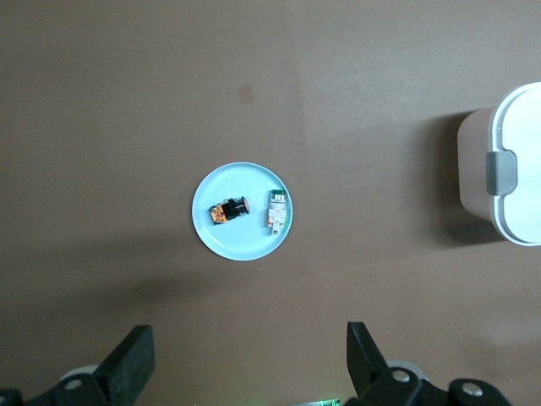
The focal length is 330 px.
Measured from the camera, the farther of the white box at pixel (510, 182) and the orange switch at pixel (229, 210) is the orange switch.
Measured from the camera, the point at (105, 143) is 59.5 centimetres away.
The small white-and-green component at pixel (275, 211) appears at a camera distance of 58.9 centimetres.
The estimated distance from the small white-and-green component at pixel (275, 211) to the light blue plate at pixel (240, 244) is 9.9 centimetres.
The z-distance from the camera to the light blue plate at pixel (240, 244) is 62.8 centimetres.
